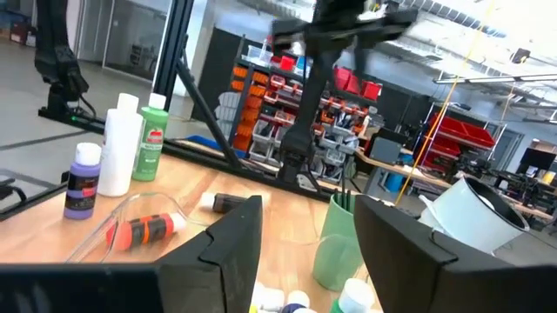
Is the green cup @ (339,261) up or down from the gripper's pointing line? down
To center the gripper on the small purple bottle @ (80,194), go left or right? left
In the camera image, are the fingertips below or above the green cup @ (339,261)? above
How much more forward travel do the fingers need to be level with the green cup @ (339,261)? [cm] 21.3 cm
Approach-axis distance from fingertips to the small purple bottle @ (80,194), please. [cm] 22.7 cm
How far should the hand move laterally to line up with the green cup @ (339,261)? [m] right 0.069 m
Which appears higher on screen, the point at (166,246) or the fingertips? the fingertips
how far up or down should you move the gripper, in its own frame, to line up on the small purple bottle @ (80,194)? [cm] down 11.5 cm
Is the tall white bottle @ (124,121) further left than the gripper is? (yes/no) yes
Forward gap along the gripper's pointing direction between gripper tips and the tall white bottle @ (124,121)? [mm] 318 mm
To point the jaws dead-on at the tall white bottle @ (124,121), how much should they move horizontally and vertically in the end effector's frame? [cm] left 24.4 cm, down 4.0 cm
